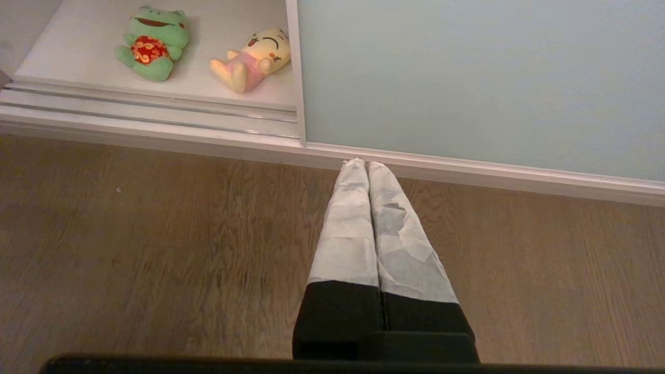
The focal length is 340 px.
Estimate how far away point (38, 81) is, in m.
0.728
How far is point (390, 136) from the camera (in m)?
0.638
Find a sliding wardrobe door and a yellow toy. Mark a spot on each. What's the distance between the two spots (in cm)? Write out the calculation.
Sliding wardrobe door: pixel (467, 78), depth ≈ 48.5 cm
Yellow toy: pixel (252, 59), depth ≈ 69.0 cm
Difference across the image ≈ 37.7 cm
Depth difference = 69.0 - 48.5 = 20.5 cm
Distance = √(difference across the image² + depth difference²) = √(37.7² + 20.5²) = 42.9 cm
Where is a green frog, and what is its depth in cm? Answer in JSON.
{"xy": [151, 41], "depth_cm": 69.9}
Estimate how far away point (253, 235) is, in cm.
68.7
